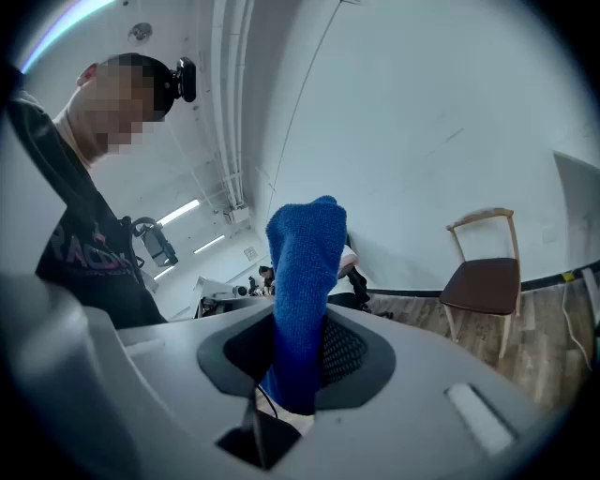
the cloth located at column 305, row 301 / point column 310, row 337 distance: 24 mm
